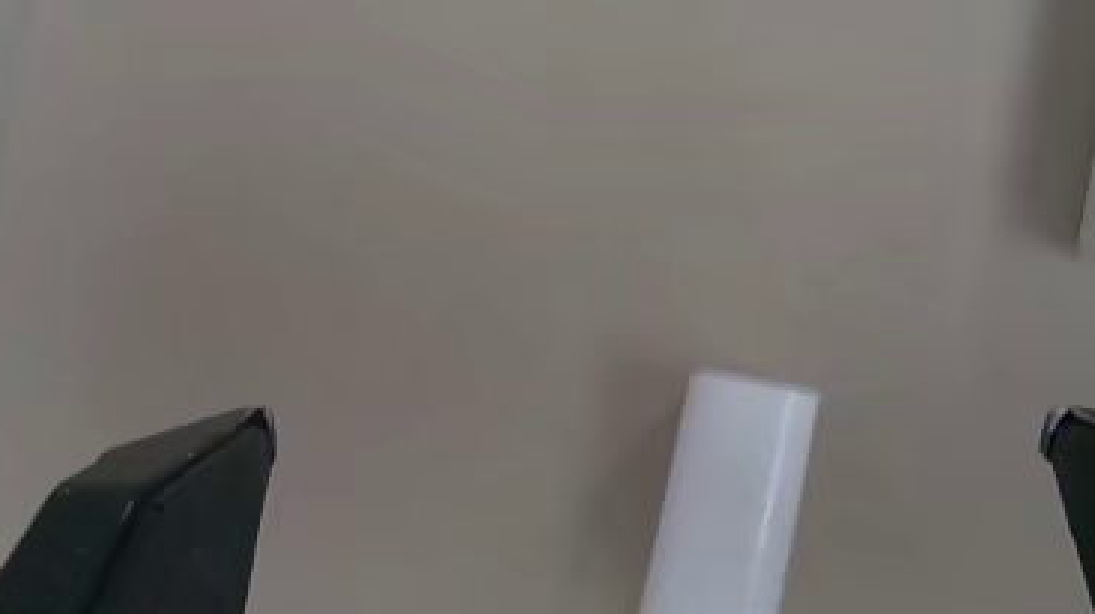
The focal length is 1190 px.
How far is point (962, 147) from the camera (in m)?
0.222
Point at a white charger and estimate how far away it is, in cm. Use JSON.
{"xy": [732, 508], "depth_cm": 19.6}
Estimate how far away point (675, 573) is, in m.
0.199
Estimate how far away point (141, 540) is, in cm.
7.4
